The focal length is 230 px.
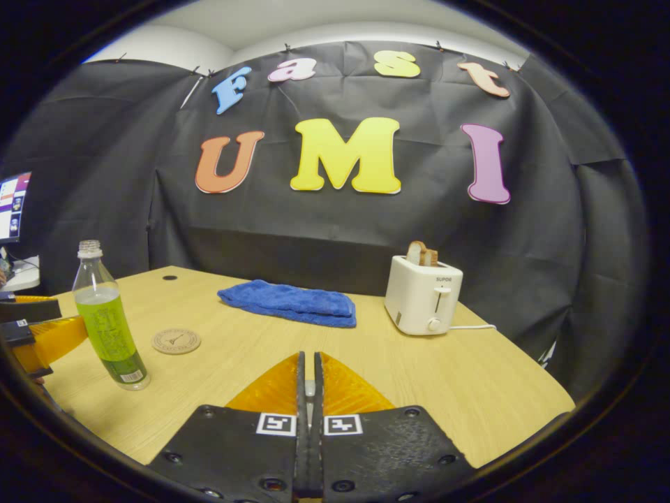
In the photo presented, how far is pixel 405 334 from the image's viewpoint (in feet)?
1.50

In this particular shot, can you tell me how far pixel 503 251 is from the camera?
22.82 inches

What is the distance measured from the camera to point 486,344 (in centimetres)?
37.6

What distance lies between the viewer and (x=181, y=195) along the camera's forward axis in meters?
0.78

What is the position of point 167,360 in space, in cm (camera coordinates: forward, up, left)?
(23.6, -19.7, 26.3)

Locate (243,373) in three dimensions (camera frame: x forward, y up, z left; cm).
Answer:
(26.4, -20.7, 13.3)

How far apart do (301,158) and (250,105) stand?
452mm

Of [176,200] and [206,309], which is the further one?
[176,200]

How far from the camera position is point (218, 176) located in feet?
2.52

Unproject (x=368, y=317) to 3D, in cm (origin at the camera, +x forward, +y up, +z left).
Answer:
(55.3, -19.4, -9.1)

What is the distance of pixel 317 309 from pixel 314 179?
0.47m

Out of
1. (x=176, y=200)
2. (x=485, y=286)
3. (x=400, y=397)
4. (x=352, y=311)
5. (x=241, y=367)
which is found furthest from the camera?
(x=176, y=200)

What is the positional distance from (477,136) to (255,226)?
84.7 cm

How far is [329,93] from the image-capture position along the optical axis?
0.66m

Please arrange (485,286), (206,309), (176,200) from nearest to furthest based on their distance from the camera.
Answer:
(206,309) → (485,286) → (176,200)

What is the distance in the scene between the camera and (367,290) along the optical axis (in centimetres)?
71.8

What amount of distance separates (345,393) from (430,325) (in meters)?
0.40

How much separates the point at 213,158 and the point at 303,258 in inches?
24.85

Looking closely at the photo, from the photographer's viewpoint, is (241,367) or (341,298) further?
(341,298)

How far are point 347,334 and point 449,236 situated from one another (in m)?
0.46

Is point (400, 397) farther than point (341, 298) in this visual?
No

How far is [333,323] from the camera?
1.596 ft

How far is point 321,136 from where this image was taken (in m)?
0.68
